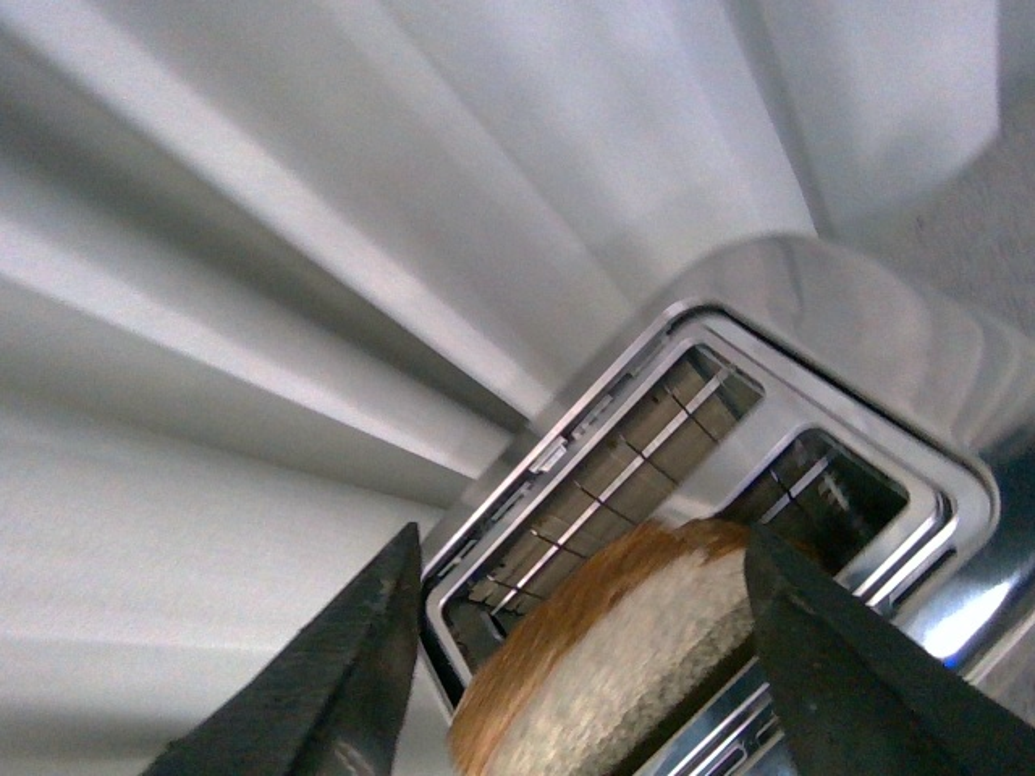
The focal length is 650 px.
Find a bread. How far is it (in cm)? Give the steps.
Position in the image: (641, 623)
Edge pixels: (551, 597), (667, 715)
Span in the image = sqrt((667 - 551)**2 + (715 - 597)**2) = 165 px
Physical span ~ 4.0 cm
Distance = focal length * physical span / span in the image = 650 * 4.0 / 165 = 15.8 cm
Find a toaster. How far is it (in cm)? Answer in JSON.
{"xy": [802, 392], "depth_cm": 20.3}
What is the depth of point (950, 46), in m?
0.33
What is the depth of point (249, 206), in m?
0.23
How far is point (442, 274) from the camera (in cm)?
28.2
